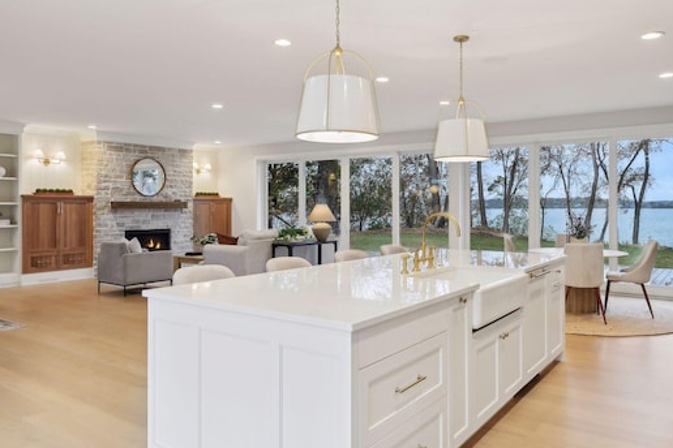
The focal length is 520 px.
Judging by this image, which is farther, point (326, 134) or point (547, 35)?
point (547, 35)

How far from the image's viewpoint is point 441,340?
7.62 feet

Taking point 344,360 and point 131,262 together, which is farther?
point 131,262

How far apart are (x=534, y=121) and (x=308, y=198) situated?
189 inches

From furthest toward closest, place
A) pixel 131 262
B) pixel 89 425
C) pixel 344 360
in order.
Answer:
pixel 131 262 → pixel 89 425 → pixel 344 360

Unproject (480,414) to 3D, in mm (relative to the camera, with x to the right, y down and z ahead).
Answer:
(755, 999, 2710)

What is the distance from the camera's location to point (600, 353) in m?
4.36

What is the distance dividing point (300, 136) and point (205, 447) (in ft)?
4.96

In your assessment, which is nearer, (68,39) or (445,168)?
(68,39)

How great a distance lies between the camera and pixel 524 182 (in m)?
7.90

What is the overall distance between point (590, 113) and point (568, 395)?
506 cm

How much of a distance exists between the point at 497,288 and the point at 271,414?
1408mm

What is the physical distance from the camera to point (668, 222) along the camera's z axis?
22.3 feet

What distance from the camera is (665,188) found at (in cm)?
678

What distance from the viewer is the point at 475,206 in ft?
27.8

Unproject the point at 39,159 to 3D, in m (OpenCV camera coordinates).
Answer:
(-5.22, -1.14, 9.46)

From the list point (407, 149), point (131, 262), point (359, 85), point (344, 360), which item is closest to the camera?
point (344, 360)

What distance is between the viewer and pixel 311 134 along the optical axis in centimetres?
275

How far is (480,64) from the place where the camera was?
15.5ft

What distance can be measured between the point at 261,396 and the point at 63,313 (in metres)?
5.27

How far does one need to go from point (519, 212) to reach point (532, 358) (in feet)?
15.9

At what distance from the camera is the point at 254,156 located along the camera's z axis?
11354mm

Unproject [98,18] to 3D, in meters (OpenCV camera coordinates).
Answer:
(-1.65, -1.43, 3.70)
